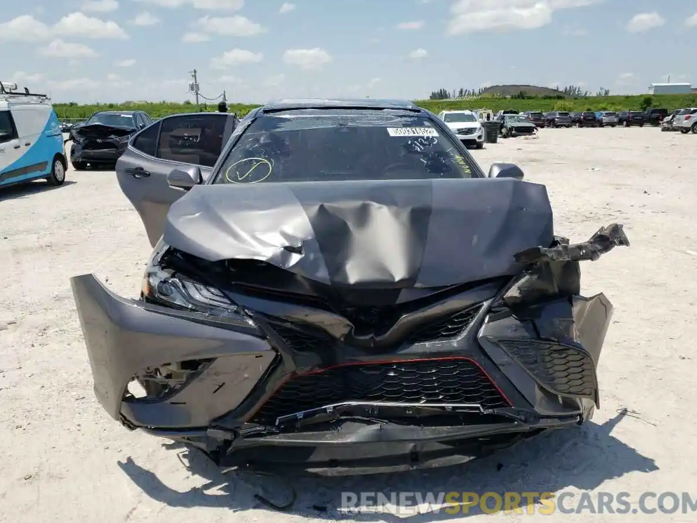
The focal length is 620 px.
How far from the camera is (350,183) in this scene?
319 centimetres

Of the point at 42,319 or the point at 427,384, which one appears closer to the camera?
the point at 427,384

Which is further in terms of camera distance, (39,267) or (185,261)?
(39,267)

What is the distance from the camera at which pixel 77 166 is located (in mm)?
18043

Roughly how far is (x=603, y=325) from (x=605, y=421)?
805 mm

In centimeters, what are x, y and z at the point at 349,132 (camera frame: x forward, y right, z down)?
(424, 1, -88)

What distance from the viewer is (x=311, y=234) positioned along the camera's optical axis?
270 cm

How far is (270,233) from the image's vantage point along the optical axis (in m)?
2.72

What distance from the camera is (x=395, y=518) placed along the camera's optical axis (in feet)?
8.49

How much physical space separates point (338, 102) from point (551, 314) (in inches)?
110

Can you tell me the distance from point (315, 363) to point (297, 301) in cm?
27

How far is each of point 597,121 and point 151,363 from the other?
56.8 m

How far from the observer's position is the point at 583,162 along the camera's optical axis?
18853 mm

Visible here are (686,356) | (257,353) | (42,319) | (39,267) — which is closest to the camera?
(257,353)

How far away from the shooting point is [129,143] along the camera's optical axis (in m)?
6.34

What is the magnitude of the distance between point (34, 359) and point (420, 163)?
299cm

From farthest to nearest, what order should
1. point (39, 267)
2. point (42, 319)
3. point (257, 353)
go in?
point (39, 267) > point (42, 319) > point (257, 353)

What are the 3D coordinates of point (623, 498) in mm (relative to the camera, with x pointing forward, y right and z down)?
(2716, 1205, 1038)

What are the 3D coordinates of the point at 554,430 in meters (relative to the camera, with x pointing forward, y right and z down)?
(3.18, 1.06, 0.87)

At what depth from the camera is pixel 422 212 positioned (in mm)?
2812

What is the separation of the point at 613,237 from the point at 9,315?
482cm

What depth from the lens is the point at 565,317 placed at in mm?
2648

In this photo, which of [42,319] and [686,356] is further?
[42,319]
